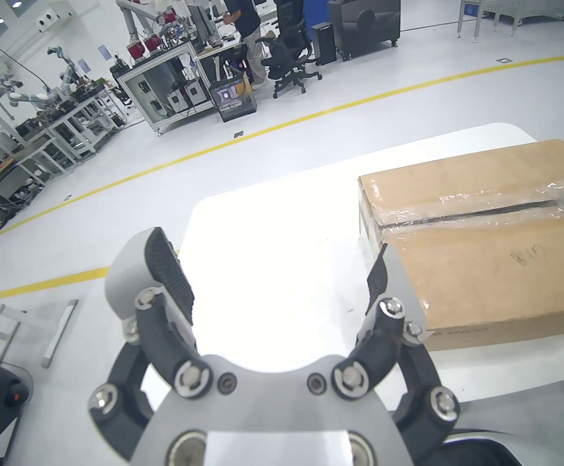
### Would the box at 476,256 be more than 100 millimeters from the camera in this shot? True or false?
True

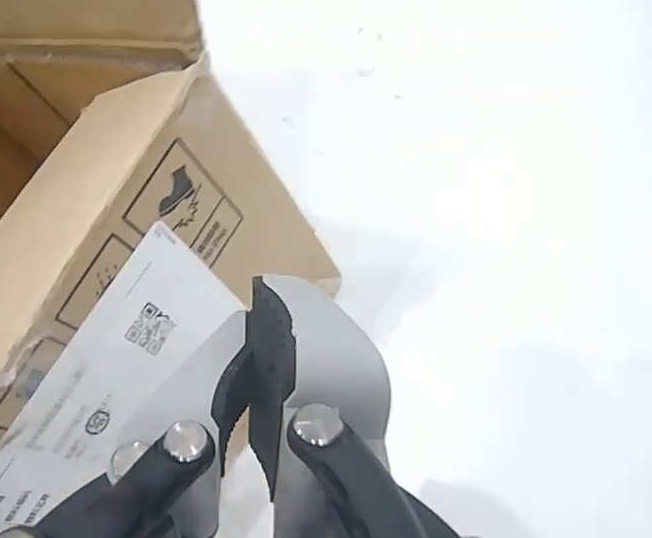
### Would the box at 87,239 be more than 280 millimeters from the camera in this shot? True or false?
False

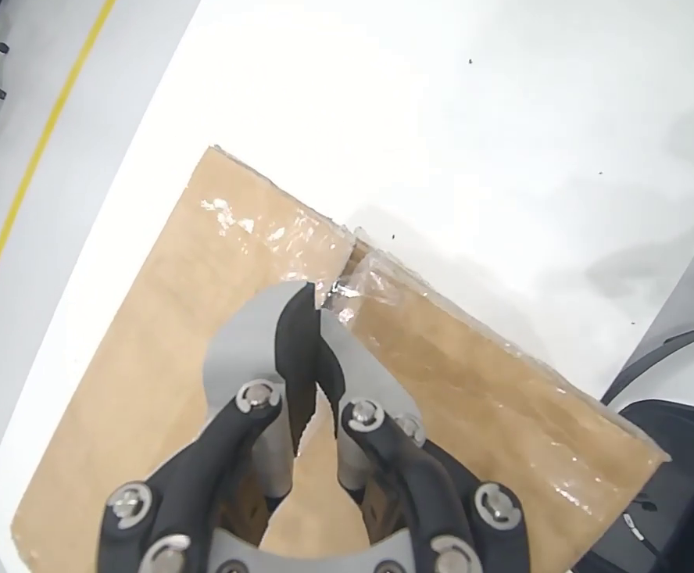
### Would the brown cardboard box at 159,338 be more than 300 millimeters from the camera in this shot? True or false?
False

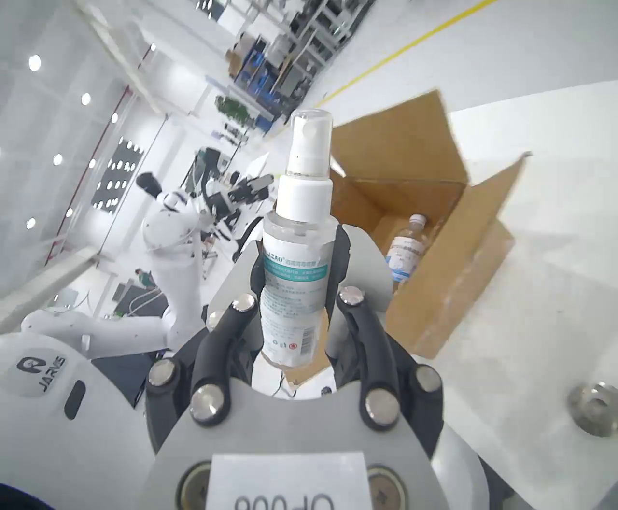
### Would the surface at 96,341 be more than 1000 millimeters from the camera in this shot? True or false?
False

